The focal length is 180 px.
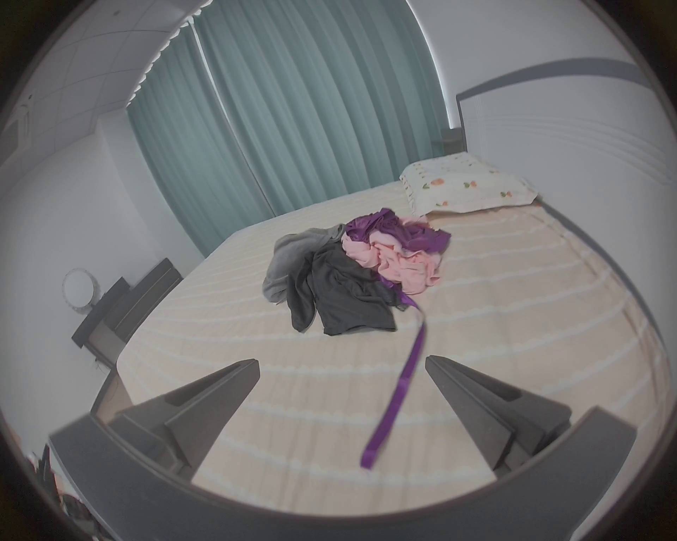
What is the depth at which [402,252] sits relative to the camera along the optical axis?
1.217 feet

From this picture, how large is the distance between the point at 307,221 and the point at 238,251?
47.1 cm

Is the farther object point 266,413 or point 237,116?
point 237,116

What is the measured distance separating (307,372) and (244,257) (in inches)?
30.27

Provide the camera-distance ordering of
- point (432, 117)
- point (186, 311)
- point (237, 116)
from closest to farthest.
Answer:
1. point (186, 311)
2. point (432, 117)
3. point (237, 116)

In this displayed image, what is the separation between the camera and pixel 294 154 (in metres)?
1.373

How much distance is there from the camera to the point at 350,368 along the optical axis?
10.97 inches

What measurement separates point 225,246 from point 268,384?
4.429ft

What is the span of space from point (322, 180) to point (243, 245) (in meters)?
0.877

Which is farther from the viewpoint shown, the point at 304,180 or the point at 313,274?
the point at 304,180

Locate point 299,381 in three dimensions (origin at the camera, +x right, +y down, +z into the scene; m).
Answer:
(-0.067, 0.194, 0.288)

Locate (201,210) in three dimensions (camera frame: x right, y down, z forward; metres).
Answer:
(-1.725, -0.765, 1.921)

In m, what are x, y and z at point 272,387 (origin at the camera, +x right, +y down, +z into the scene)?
(-0.120, 0.216, 0.291)

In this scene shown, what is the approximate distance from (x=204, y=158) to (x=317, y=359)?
2256mm

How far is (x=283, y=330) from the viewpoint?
0.400 m

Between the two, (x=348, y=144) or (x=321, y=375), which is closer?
(x=321, y=375)

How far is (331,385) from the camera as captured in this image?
0.265 metres

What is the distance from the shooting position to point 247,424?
241 mm

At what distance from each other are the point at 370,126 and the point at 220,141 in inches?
55.61

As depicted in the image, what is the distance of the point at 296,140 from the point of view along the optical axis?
1288 millimetres

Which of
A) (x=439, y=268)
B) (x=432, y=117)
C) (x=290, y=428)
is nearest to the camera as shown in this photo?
(x=290, y=428)

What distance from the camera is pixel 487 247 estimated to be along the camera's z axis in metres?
0.367

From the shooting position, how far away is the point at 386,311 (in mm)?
338
